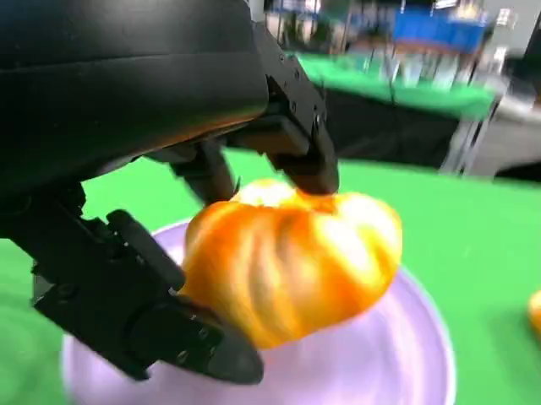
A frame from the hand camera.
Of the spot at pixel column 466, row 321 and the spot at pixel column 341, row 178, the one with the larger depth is the spot at pixel column 341, row 178.
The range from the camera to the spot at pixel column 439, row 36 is 85.8 cm.
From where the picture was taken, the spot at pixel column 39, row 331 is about 18.0 cm away.
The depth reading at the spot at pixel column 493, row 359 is 19.6 cm.
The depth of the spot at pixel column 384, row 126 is 87.1 cm.
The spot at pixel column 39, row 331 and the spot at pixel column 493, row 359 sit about 26.1 cm from each other.
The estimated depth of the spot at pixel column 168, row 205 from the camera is 33.1 cm.
